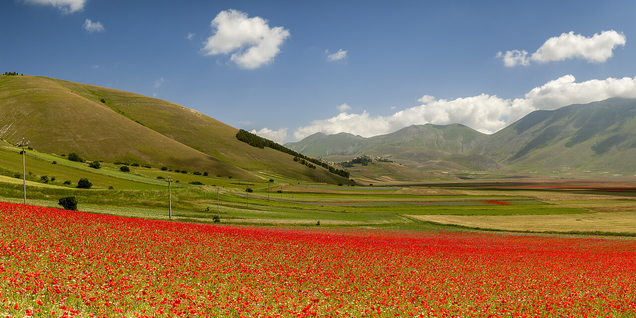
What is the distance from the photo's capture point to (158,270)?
16.1 meters

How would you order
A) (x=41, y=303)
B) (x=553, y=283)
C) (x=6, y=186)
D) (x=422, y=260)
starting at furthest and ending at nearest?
(x=6, y=186) > (x=422, y=260) > (x=553, y=283) > (x=41, y=303)

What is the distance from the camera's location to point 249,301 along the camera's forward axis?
13375 millimetres

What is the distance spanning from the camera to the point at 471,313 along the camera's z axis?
1453cm

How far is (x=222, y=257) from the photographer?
20.8 m

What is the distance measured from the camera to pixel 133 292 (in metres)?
12.6

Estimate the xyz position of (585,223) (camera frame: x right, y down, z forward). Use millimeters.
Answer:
(56618, 13641, 66312)

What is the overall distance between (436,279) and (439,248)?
43.4 ft

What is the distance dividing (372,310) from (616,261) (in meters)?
28.0

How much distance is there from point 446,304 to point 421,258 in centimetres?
1113

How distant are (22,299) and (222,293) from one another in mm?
6780

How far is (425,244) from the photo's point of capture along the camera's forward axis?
35.2 meters

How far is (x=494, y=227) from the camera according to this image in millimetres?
61750

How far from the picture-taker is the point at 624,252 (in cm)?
3347

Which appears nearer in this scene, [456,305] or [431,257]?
[456,305]

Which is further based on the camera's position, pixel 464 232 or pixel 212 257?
pixel 464 232

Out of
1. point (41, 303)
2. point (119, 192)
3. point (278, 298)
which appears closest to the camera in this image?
point (41, 303)

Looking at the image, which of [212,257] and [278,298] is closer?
[278,298]

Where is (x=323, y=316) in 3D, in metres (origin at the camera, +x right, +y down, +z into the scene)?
(0.23, 6.41, 12.70)

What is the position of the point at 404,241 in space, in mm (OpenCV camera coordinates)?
(10103, 9637, 36656)

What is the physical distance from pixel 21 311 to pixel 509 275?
1030 inches

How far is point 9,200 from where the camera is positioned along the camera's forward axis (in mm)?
40750

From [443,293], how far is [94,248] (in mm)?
19907
